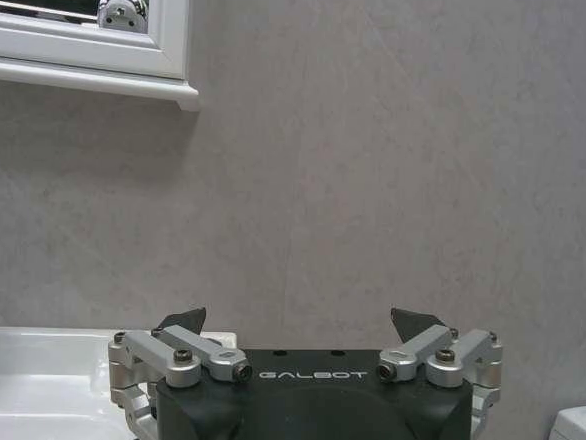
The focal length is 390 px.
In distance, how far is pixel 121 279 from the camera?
606 mm

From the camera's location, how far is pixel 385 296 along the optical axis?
68.0cm

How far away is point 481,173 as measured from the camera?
2.189 feet

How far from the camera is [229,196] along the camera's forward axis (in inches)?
23.95

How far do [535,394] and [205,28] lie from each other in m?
0.881

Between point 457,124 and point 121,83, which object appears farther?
point 457,124

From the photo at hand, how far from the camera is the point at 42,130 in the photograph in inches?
21.63

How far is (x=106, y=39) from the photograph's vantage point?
1.443 feet

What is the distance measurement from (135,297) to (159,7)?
0.418 meters

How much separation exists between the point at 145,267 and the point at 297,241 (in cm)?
24.5

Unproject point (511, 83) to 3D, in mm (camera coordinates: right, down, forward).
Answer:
(357, -223, 649)

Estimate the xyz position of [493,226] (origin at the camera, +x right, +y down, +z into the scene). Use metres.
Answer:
(0.348, 0.011, 0.688)

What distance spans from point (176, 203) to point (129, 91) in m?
0.187

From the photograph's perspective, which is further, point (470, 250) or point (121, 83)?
point (470, 250)

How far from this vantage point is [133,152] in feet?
1.884

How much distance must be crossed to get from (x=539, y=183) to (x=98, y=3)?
0.736 m

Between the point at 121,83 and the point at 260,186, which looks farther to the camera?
the point at 260,186

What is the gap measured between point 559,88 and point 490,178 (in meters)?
0.185

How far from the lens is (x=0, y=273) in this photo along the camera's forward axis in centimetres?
57.5

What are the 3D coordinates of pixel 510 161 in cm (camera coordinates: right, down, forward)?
(36.8, -9.9, 67.2)

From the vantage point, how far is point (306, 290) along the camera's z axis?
65.7 centimetres
